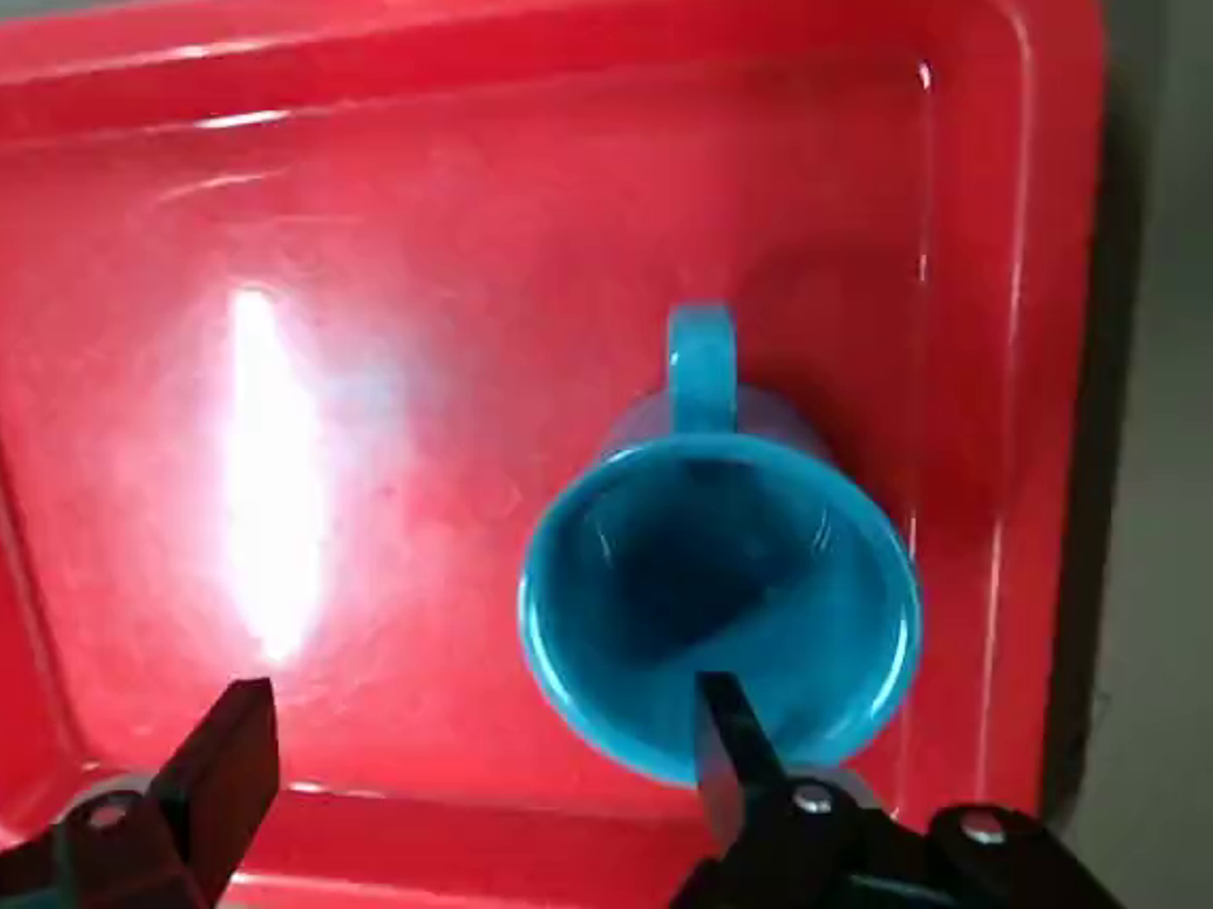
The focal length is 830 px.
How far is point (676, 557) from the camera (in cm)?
22.3
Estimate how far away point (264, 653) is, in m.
0.269
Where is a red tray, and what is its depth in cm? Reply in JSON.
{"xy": [262, 292], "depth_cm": 23.4}
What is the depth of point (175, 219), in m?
0.233
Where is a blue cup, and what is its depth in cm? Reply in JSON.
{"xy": [710, 549], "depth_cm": 22.2}
